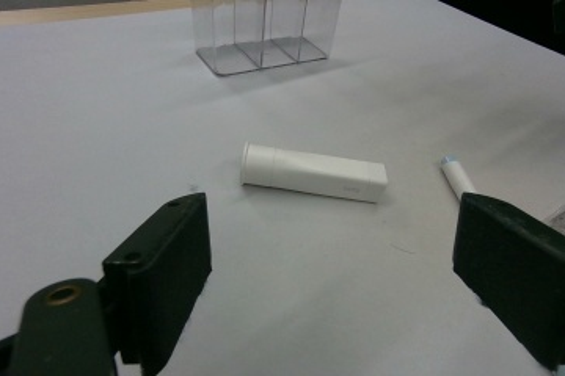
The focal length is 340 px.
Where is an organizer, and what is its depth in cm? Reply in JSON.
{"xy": [255, 35], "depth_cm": 29.2}
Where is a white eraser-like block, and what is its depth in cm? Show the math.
Pixel: (325, 176)
Endpoints: (242, 163), (384, 185)
Span in pixels = sqrt((384 - 242)^2 + (185 - 163)^2) = 144 px
Physical span ≈ 8.6 cm
Depth = focal length * physical span / span in pixels = 340 * 8.6 / 144 = 20.3 cm
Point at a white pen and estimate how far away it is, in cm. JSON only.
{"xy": [451, 166], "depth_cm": 24.1}
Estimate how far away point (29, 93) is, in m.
0.247
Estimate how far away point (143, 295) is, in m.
0.062
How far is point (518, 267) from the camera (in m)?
0.077
